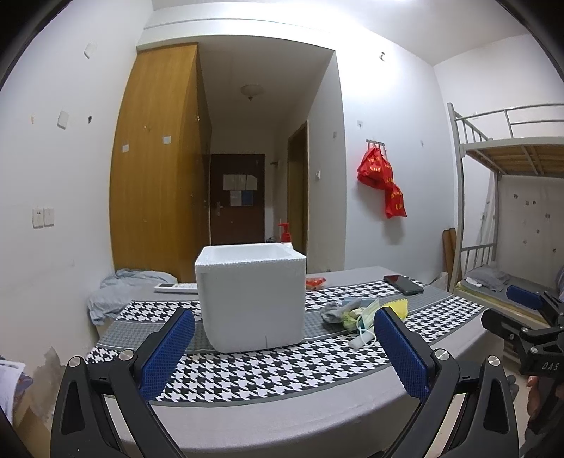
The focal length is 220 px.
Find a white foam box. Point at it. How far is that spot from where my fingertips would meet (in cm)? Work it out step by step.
Where the fingertips would meet: pixel (283, 301), depth ≈ 13.1 cm
White foam box: pixel (251, 288), depth ≈ 32.6 cm
Forward = object depth - fingertip depth = 32.6 - 13.1 = 19.5 cm
Right of the fingertips ≈ -4.9 cm
Down from the fingertips ≈ 3.2 cm
Total distance = √(forward² + right² + down²) = √(19.5² + (-4.9)² + 3.2²) = 20.4 cm
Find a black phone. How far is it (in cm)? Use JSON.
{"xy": [400, 282], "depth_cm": 63.5}
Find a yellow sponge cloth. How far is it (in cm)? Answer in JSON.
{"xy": [398, 305], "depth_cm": 40.3}
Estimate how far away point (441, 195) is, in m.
1.909
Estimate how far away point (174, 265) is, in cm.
147.7
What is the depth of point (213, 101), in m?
2.522
